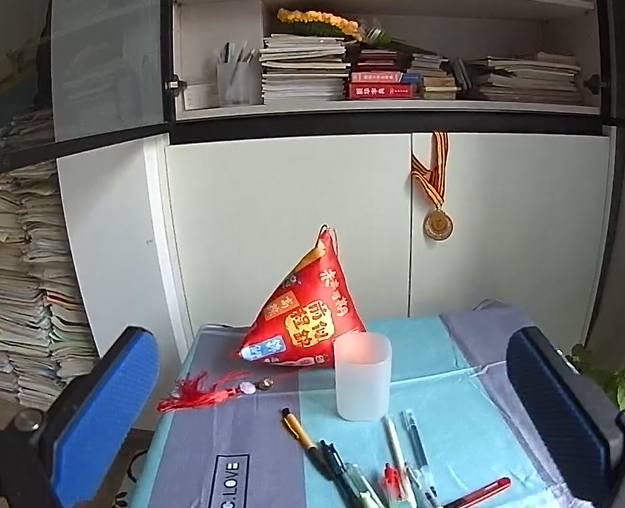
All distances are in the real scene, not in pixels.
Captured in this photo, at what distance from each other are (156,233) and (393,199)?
1.661 feet

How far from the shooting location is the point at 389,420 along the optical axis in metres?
0.487

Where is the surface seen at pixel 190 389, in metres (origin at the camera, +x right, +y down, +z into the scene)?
(-0.173, 0.194, 0.555)

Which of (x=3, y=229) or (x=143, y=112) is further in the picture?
(x=3, y=229)

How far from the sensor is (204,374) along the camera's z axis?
1.955ft

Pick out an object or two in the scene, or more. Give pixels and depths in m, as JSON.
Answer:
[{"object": "red tassel charm", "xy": [207, 392], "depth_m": 0.546}, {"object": "empty frosted plastic cup", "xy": [363, 376], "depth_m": 0.465}, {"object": "red pyramid-shaped pouch", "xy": [309, 311], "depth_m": 0.557}, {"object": "medal", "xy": [435, 223], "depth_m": 0.865}]

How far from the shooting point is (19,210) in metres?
0.914

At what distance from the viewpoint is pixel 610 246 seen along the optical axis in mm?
903

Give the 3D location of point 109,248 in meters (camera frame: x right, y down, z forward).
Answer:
(-0.446, -0.003, 0.845)

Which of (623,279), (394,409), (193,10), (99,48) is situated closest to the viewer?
(394,409)

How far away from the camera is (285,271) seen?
36.34 inches

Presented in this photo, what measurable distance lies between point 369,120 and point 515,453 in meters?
0.671

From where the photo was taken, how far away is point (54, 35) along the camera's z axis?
0.468 meters

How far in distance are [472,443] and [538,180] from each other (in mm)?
655

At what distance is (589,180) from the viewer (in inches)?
32.97

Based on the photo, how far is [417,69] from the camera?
0.919 metres

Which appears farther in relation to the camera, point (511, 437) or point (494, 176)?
point (494, 176)

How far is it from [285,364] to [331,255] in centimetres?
17.0
